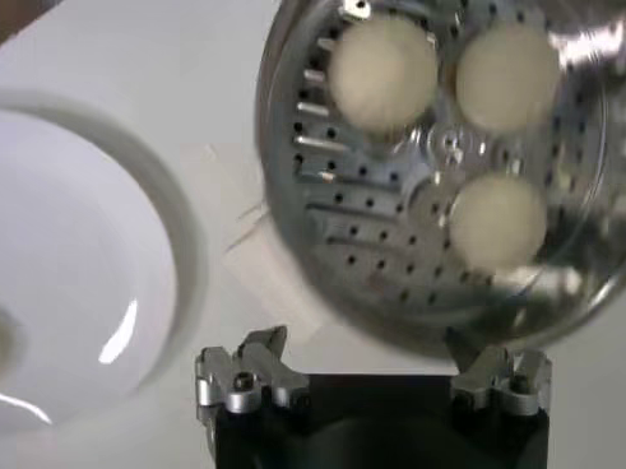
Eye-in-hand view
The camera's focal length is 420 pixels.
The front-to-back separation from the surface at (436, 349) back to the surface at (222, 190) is 17.9 cm.
